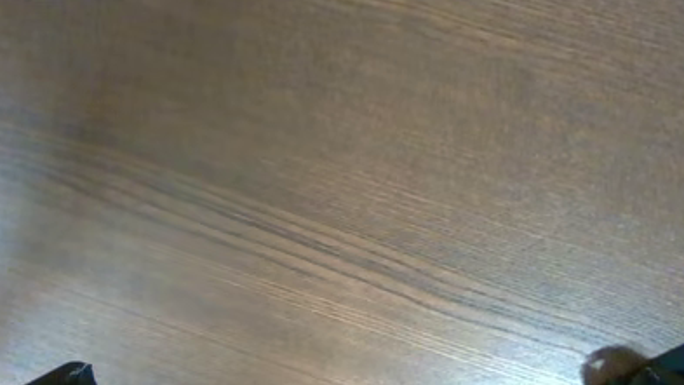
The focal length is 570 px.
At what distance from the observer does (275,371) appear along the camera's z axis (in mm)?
394

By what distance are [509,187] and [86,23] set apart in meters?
0.30

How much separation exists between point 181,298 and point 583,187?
0.28 m

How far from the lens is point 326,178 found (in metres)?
0.38

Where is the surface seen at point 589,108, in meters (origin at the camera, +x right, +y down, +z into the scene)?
(0.156, -0.053, 0.349)

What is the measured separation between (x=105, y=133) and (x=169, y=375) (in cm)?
17.5

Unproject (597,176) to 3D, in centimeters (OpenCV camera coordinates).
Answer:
(16.3, -1.0, 35.2)

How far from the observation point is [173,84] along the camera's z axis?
384mm

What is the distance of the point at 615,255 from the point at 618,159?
61 millimetres

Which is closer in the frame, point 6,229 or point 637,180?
point 637,180

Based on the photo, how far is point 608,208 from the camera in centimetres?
35.3

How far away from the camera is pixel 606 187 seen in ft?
1.15

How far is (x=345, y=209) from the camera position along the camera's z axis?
0.38 m

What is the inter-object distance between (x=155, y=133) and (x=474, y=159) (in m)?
0.21

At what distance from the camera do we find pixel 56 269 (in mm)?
408

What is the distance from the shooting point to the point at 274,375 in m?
0.39

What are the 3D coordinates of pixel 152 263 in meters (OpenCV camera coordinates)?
(-0.131, 0.050, 0.398)

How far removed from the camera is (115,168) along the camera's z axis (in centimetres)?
39.5

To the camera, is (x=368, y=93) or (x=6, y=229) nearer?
(x=368, y=93)

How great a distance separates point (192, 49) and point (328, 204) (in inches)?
5.42
